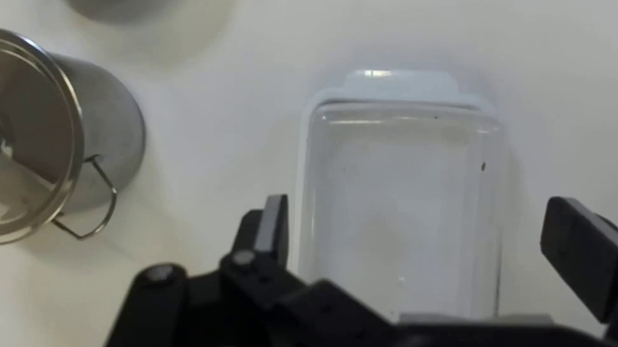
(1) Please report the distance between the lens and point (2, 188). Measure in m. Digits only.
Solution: 0.216
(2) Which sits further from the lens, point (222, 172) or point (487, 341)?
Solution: point (222, 172)
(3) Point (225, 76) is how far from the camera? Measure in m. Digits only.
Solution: 0.263
